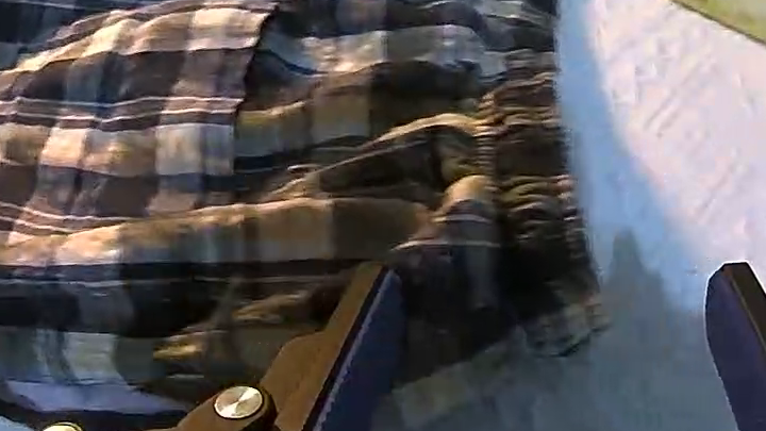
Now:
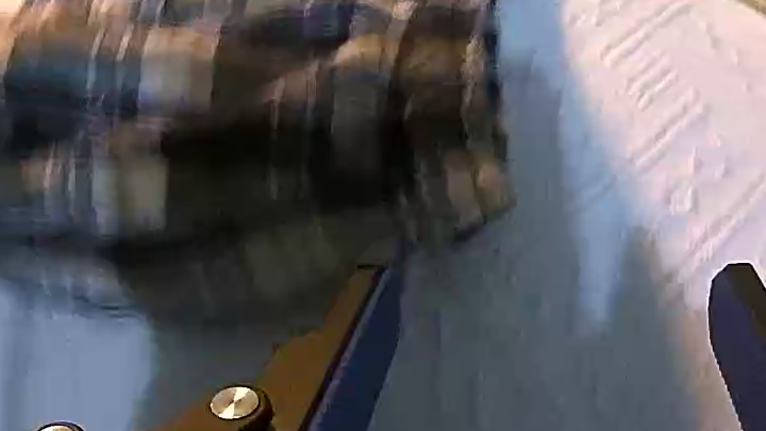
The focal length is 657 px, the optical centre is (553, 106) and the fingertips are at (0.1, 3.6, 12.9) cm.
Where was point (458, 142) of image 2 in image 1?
[568, 271]
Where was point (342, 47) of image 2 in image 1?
[450, 188]
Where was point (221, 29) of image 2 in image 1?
[321, 171]
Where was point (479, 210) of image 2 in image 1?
[589, 328]
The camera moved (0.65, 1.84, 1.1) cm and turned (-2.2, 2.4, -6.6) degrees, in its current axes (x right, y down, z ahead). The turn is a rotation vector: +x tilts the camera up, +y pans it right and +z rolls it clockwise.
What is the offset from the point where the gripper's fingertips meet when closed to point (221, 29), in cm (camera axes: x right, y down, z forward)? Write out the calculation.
Same point in image 1: (321, 171)
Lens distortion: too large to triangulate
Depth by eye: about 13.5 cm
Right of the camera: about -7.5 cm
Down from the camera: about -1.7 cm
From the fingertips = (right, down, depth) - fingertips = (-7.5, -1.7, 13.5) - (0.1, 3.6, 12.9) = (-7.6, -5.3, 0.6) cm
If I closed now, would that point be between the fingertips? no
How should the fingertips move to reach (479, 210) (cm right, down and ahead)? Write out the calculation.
Same point in image 1: (589, 328)
Lens distortion: too large to triangulate
Depth by eye: about 13.8 cm
Right of the camera = (x - centre x) * depth / focal length = (479 - 553) * 13.8 / 657 = -1.6 cm
Down from the camera = (y - centre y) * depth / focal length = (210 - 106) * 13.8 / 657 = 2.2 cm
From the fingertips = (right, down, depth) - fingertips = (-1.6, 2.2, 13.8) - (0.1, 3.6, 12.9) = (-1.7, -1.4, 0.9) cm
If I closed now, would that point be between the fingertips? maybe
